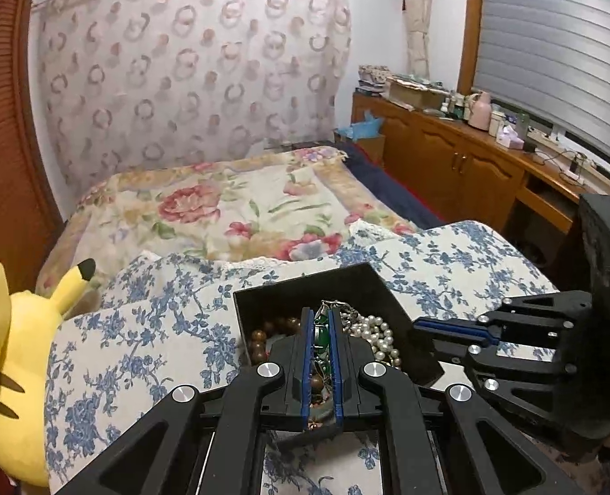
Between the spot at pixel 258,165 and the spot at pixel 167,278, the lens is nearest to the spot at pixel 167,278.
The distance separating the spot at pixel 120,152 and the spot at pixel 497,287 is roughly 7.0 feet.
The camera is separated from the spot at pixel 338,205 by 3.2 feet.
